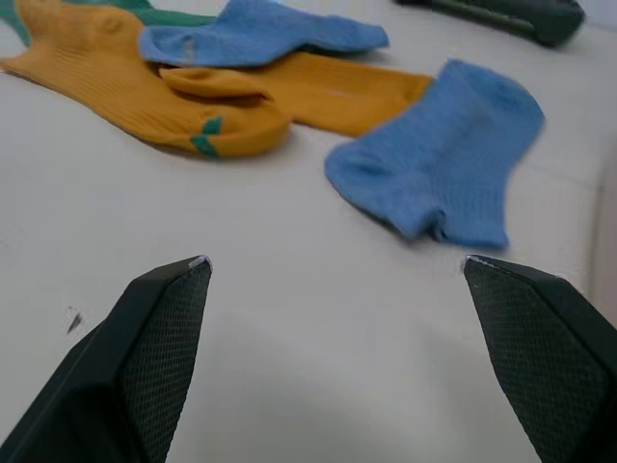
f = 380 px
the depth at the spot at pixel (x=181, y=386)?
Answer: 3.1 inches
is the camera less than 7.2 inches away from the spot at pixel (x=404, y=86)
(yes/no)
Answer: no
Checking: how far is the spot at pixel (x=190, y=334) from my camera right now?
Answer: 3.4 inches
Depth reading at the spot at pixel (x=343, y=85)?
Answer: 10.2 inches
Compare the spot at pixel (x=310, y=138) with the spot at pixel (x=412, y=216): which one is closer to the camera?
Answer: the spot at pixel (x=412, y=216)
